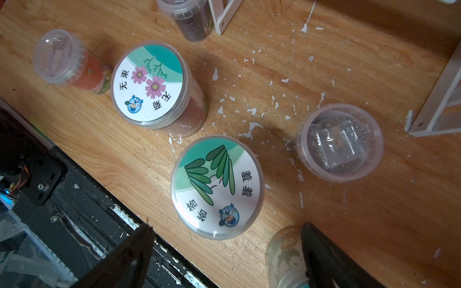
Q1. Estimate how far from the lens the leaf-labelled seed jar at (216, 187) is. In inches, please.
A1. Somewhere near 5.5 inches.

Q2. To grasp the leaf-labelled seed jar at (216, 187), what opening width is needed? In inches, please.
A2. The leaf-labelled seed jar at (216, 187): about 3.2 inches.

